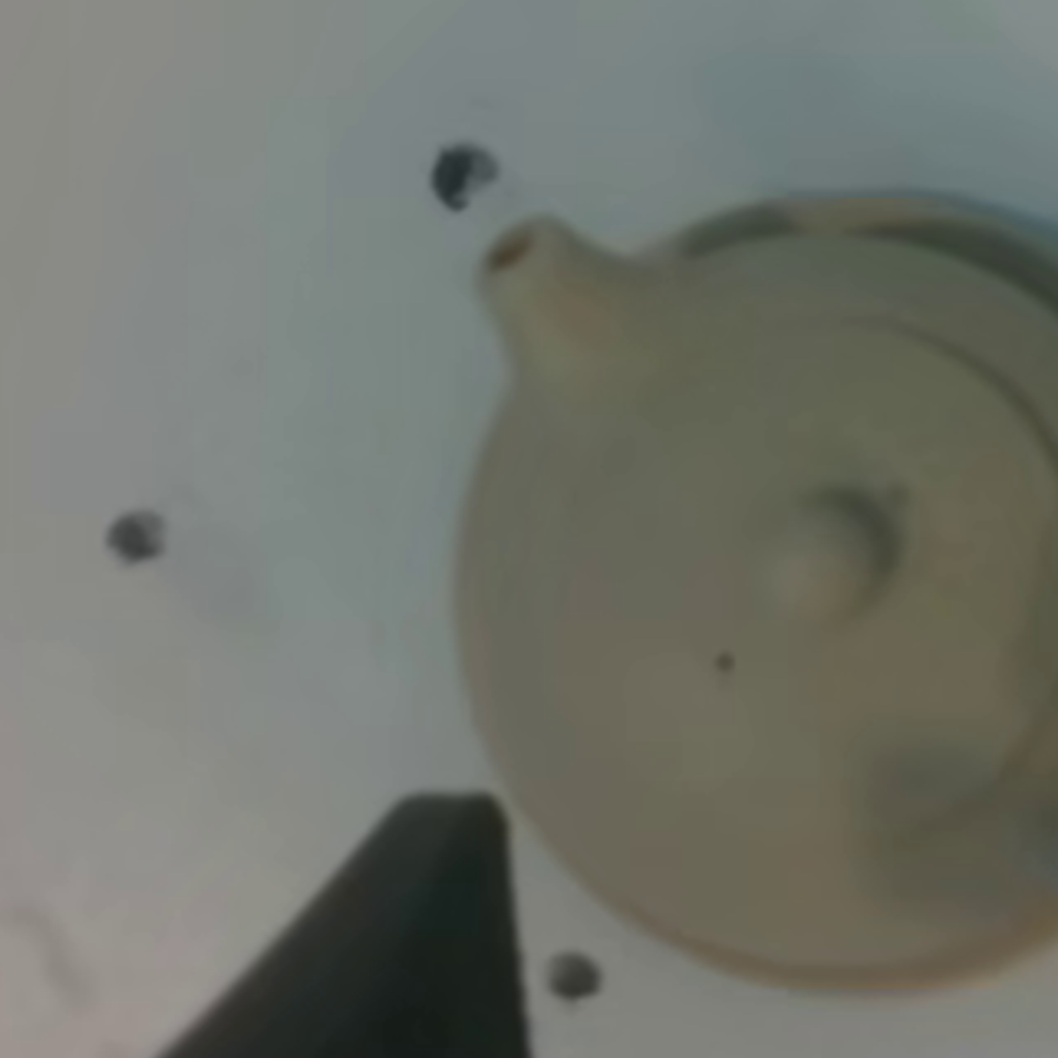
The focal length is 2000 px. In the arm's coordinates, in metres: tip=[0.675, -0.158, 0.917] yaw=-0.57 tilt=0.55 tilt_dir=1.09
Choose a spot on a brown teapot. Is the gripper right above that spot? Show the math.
Brown teapot: pixel (822, 591)
Where the gripper would land: (837, 775)
Gap right in the picture ≈ -0.002 m
Gap up in the picture ≈ 0.019 m
Picture right, in the arm's axes = (cos(yaw), sin(yaw)) = (cos(-0.57), sin(-0.57)) = (0.842, -0.540)
Picture up, in the arm's axes = (-sin(yaw), cos(yaw)) = (0.540, 0.842)
Move = gap right * picture right + gap up * picture up = -0.002 * (0.842, -0.540) + 0.019 * (0.540, 0.842) = (0.009, 0.017) m
Target = tip + move = (0.675, -0.158) + (0.009, 0.017) = (0.684, -0.141) m
Length of the move = sqrt(0.009^2 + 0.017^2) = 0.019 m
Lined up (within 0.02 m)? 0.019 < 0.02, so yes
